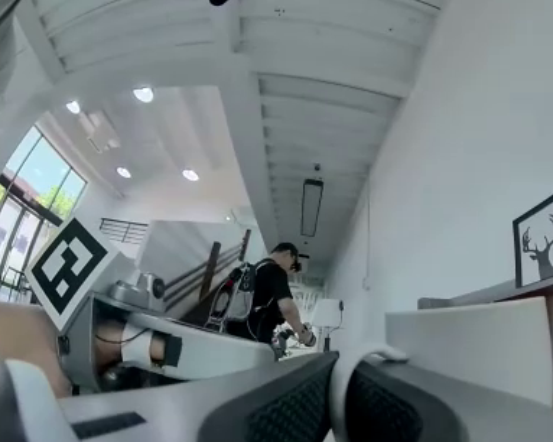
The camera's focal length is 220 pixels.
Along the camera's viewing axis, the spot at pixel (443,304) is 0.5 meters out.
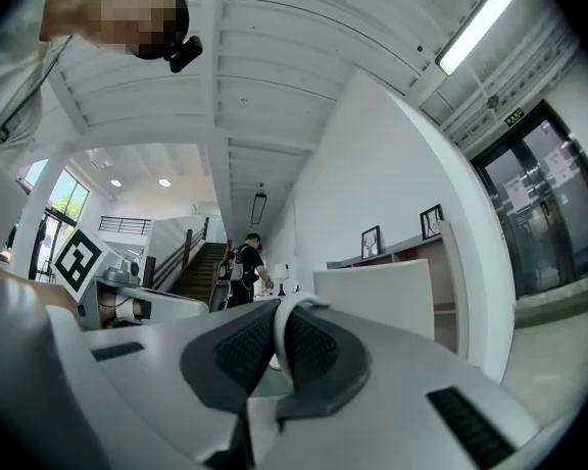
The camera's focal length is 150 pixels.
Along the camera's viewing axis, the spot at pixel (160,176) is 2.9 meters out.
